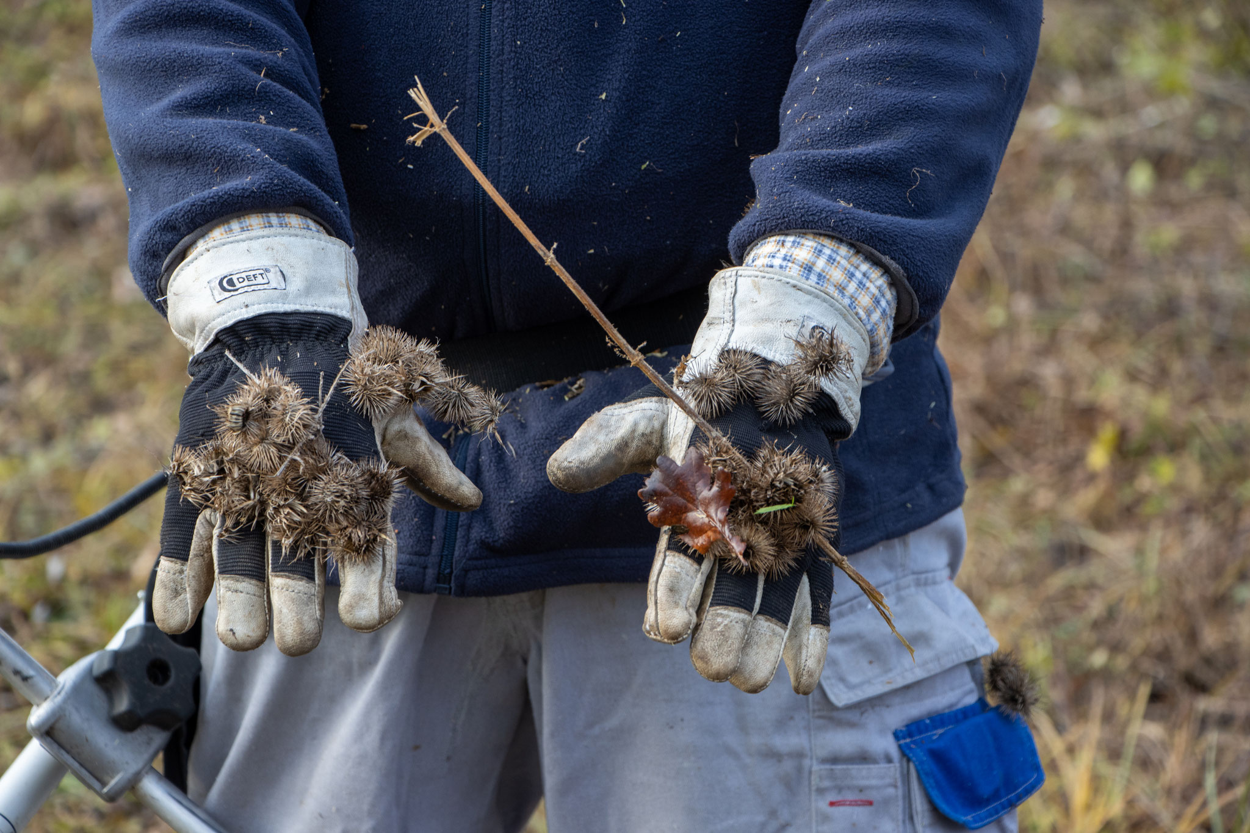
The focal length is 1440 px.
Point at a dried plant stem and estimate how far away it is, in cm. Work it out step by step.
Position in the image: (617, 337)
Edge pixels: (408, 93), (913, 657)
Apparent size = sqrt((913 - 408)^2 + (657 - 93)^2) = 757 px
True size ≈ 42.8 cm
Depth = focal length * true size / apparent size = 1440 * 42.8 / 757 = 81.4 cm
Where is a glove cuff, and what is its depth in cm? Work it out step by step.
Position in the image: (262, 281)
Edge pixels: (166, 296), (354, 269)
Apparent size = sqrt((354 - 166)^2 + (296 - 269)^2) = 190 px
True size ≈ 10.5 cm
Depth = focal length * true size / apparent size = 1440 * 10.5 / 190 = 79.6 cm
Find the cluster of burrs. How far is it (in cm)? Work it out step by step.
Position in the image: (774, 471)
Edge pixels: (771, 364), (774, 576)
Apparent size = sqrt((774 - 771)^2 + (576 - 364)^2) = 212 px
True size ≈ 11.3 cm
Depth = focal length * true size / apparent size = 1440 * 11.3 / 212 = 76.8 cm
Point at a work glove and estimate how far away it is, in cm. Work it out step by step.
Position in the image: (306, 353)
Edge pixels: (273, 232), (295, 652)
Apparent size = sqrt((295 - 273)^2 + (652 - 232)^2) = 421 px
True size ≈ 22.9 cm
Depth = focal length * true size / apparent size = 1440 * 22.9 / 421 = 78.3 cm
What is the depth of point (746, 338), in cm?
80.2
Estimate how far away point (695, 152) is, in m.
0.91
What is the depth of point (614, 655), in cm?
94.3
